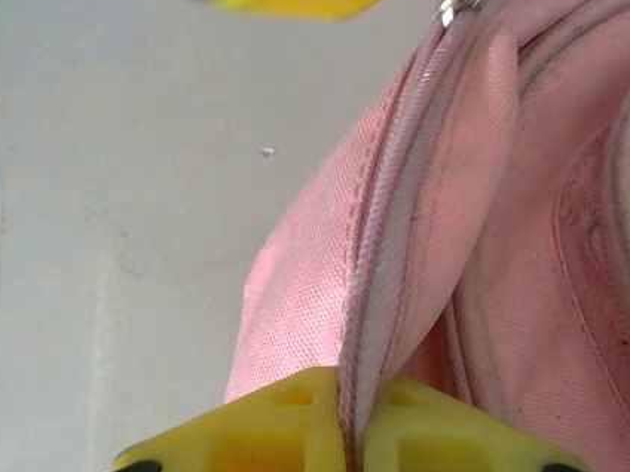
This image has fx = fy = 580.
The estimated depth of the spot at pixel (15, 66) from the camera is 0.27 meters.
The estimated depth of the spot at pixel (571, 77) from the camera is 0.13 meters.
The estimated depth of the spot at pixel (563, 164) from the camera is 0.14 meters.
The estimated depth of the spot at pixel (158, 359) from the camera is 0.22 meters.
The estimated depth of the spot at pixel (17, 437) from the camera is 0.22 meters.
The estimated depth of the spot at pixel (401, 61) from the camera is 0.26 meters.
